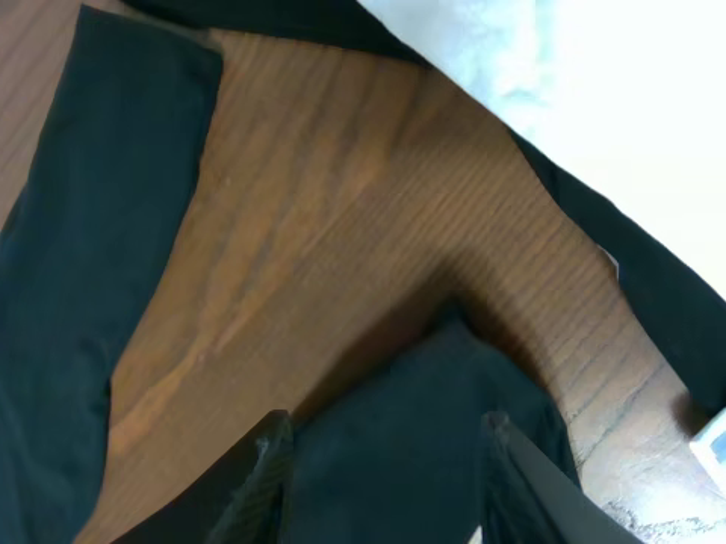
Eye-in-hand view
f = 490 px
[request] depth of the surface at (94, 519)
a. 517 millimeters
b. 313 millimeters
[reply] b
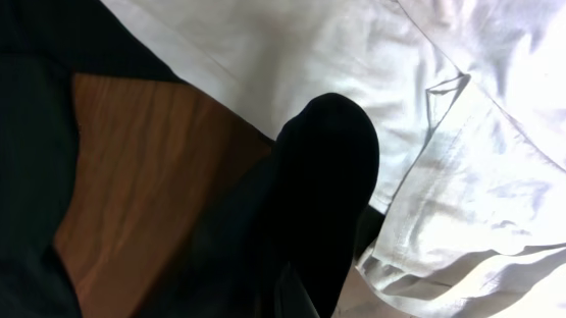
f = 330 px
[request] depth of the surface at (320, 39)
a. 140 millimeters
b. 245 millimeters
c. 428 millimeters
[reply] b
